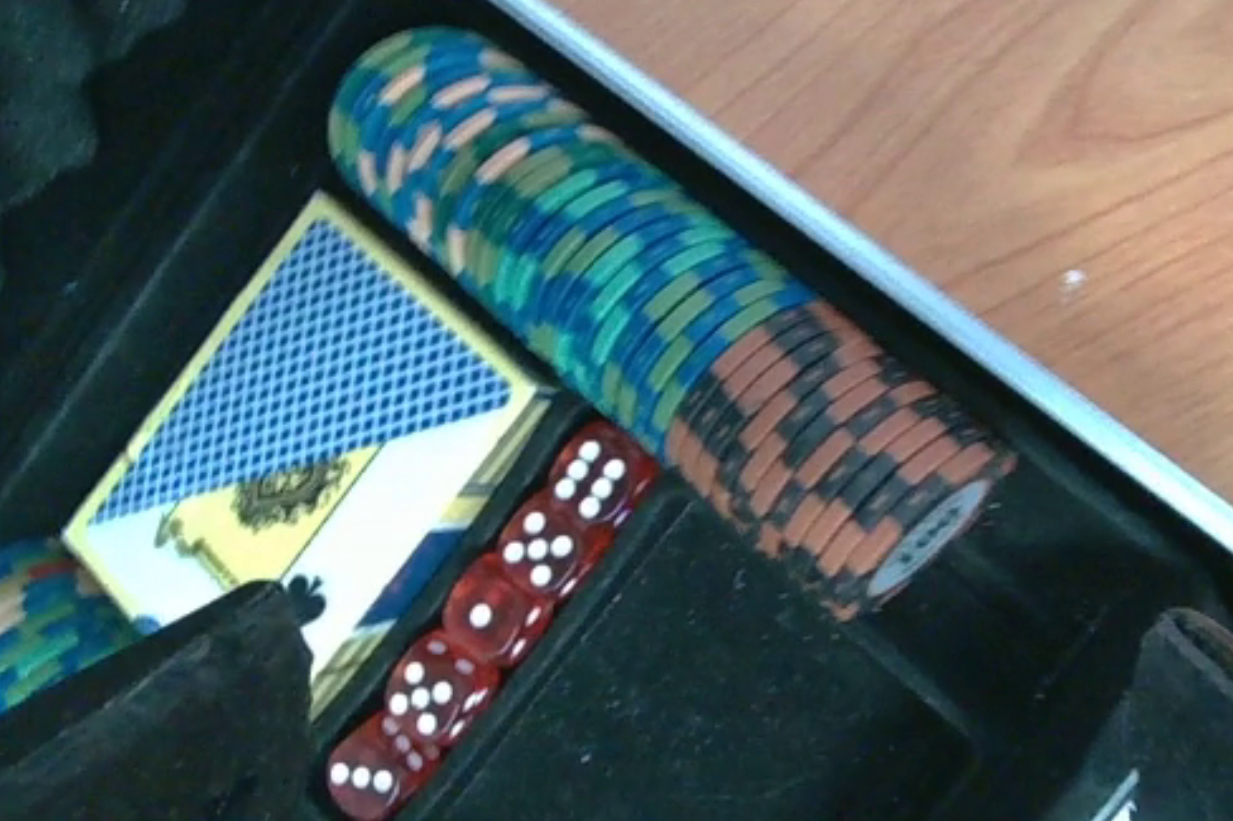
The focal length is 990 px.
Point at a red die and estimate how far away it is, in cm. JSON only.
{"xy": [493, 620], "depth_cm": 18.7}
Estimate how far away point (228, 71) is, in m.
0.19
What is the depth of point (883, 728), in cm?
18.2
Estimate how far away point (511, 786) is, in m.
0.20
